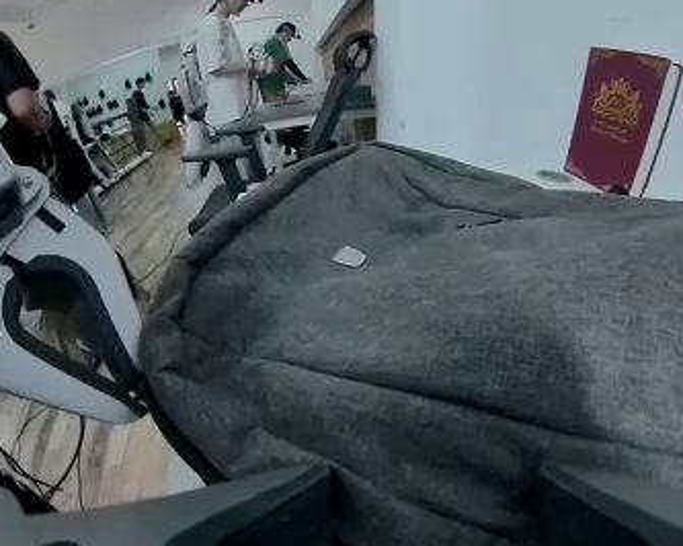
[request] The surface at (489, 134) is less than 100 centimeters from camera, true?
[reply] yes
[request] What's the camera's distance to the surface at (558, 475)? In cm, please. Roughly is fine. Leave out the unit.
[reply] 6
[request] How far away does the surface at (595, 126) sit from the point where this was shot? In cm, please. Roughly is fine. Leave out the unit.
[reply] 37
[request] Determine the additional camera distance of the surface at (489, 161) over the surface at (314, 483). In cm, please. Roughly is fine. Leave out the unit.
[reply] 71
